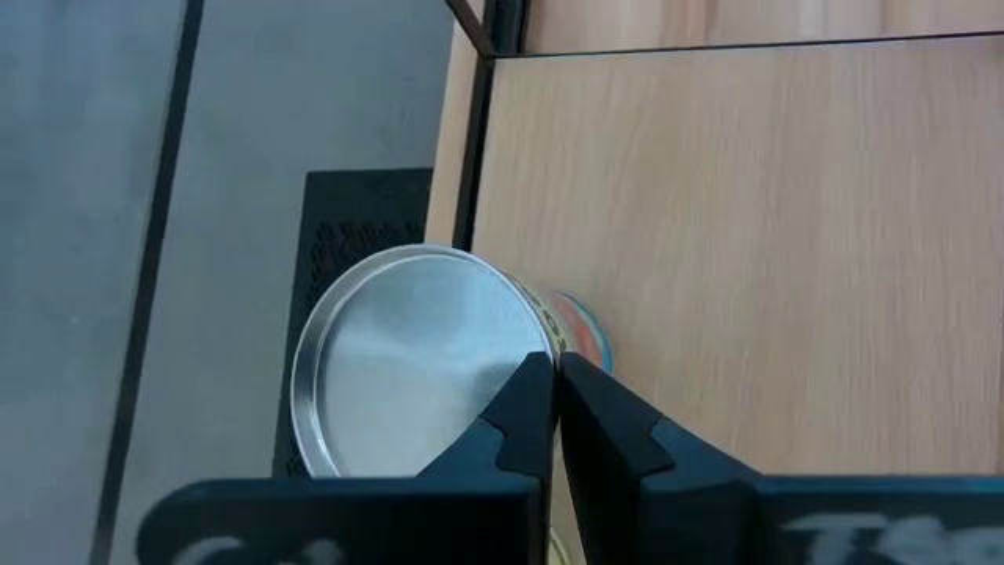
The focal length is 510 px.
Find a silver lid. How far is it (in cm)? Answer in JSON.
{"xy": [424, 330], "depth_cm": 12.5}
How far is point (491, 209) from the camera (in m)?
0.23
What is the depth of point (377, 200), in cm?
60.3
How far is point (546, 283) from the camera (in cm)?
22.2
